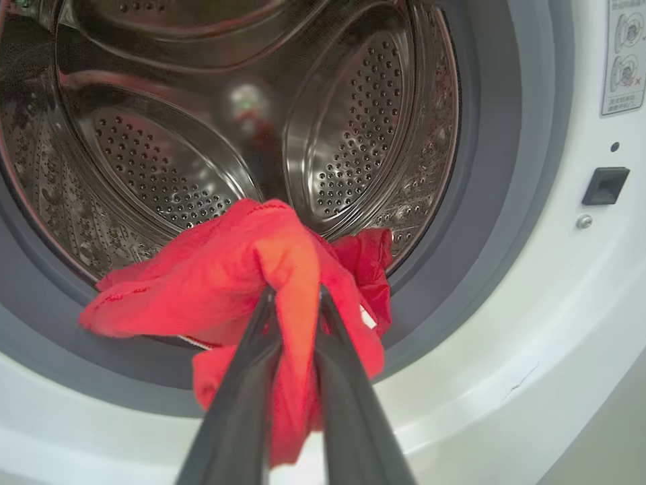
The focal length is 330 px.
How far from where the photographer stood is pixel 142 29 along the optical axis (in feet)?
1.24

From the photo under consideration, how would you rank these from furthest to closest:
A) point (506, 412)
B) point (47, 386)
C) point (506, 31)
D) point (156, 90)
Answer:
point (156, 90) > point (506, 412) > point (47, 386) > point (506, 31)

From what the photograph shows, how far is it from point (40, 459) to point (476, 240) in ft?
1.04

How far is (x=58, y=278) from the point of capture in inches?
8.24

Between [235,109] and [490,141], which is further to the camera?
[235,109]

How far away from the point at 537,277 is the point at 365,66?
13.42 inches

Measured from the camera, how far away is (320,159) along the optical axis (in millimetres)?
480

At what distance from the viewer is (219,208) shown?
512 millimetres

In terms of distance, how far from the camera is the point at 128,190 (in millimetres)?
477

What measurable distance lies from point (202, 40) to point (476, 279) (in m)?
0.42

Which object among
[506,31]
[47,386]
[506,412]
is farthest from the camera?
[506,412]

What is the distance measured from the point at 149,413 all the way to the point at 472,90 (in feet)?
0.91

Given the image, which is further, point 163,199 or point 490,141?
point 163,199

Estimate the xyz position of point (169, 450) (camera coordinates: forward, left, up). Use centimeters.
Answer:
(23.5, 11.3, -15.4)

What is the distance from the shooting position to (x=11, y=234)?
18.1cm

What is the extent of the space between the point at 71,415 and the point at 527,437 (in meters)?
0.35

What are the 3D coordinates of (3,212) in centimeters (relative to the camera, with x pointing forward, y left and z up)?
(17.7, 18.8, 1.7)

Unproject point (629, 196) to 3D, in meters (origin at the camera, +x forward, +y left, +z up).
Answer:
(0.188, -0.174, 0.026)

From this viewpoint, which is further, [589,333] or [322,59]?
[322,59]

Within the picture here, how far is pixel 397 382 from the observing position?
0.799ft

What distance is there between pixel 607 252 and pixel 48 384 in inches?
13.81

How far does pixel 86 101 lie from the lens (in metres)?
0.40

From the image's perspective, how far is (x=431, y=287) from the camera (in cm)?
22.2
